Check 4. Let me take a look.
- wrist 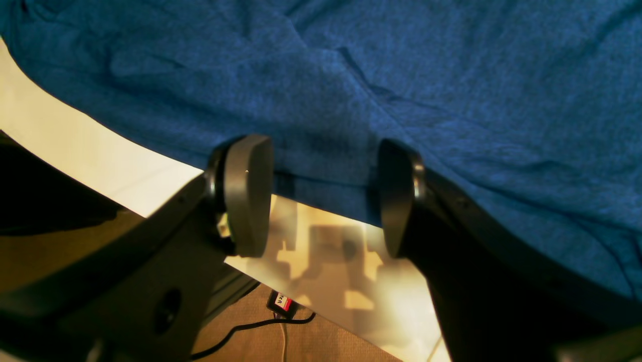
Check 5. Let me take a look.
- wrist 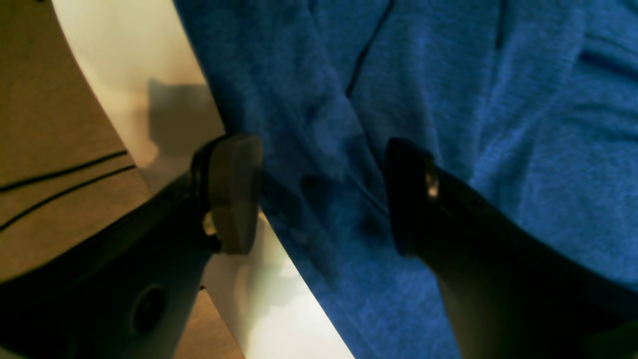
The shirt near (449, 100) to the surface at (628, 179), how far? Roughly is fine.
approximately 113mm

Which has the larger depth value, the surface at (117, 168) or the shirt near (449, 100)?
the surface at (117, 168)

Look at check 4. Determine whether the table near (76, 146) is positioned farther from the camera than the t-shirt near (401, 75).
yes

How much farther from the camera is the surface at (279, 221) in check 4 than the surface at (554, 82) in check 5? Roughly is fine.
59mm

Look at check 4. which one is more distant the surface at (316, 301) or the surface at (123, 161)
the surface at (123, 161)

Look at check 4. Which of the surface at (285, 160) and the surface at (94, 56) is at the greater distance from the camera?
the surface at (94, 56)

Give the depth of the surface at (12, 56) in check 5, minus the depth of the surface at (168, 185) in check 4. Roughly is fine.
631mm

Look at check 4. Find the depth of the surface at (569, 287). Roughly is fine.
approximately 49mm

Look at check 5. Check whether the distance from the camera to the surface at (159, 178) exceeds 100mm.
yes

